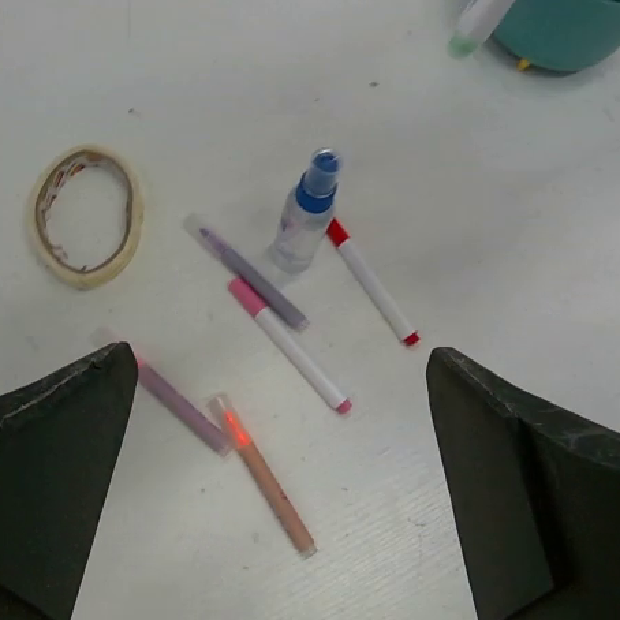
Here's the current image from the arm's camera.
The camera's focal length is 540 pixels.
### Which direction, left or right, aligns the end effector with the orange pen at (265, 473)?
Easy: left.

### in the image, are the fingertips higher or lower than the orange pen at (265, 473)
In the image, the fingertips appear higher than the orange pen at (265, 473).

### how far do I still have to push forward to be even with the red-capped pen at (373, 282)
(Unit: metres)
Approximately 0.184 metres.

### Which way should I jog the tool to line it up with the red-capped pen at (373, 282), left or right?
Right, I think.

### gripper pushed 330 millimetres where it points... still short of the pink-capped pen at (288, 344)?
No

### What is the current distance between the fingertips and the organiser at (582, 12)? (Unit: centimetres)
Approximately 43.4 centimetres.

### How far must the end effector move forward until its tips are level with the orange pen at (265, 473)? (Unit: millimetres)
Something like 51 millimetres.

